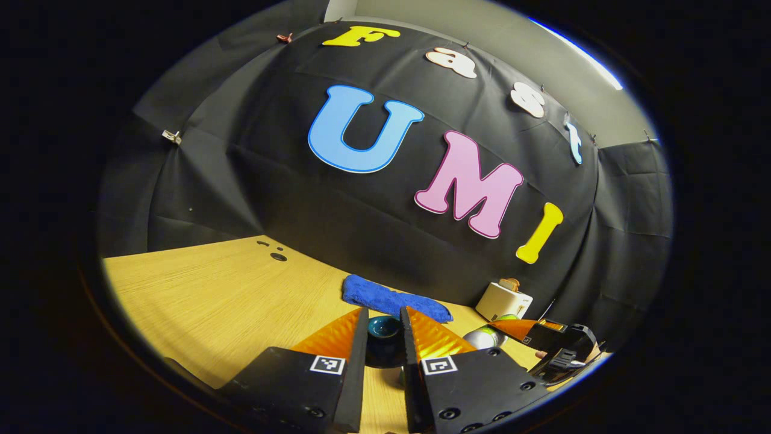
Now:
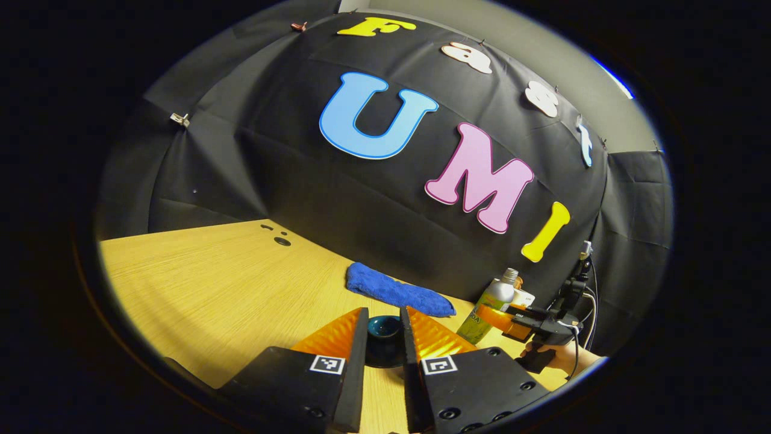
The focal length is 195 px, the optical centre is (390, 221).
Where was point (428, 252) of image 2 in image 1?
[422, 261]
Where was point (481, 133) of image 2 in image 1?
[468, 140]
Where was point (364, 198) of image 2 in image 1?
[355, 211]
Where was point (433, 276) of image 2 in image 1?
[429, 284]
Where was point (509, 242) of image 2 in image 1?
[503, 246]
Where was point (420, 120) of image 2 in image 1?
[406, 131]
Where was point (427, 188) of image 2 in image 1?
[417, 199]
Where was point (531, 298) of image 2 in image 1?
[529, 299]
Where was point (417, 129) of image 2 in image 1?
[404, 141]
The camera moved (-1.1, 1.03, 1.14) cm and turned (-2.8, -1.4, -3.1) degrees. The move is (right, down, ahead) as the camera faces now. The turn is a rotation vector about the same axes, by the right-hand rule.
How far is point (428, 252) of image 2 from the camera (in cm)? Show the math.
Match in image 1: (422, 261)
Lens distortion: small
Corrected for the turn = (422, 261) rotated by (2.8, 1.4, 3.1) degrees = (425, 253)
Disparity in x = 425 - 428 = -3 px, too small to triangulate
Estimated depth ~ 65.1 cm
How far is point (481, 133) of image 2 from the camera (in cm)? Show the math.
Match in image 1: (468, 140)
Lens distortion: too large to triangulate
Estimated depth ~ 56.9 cm
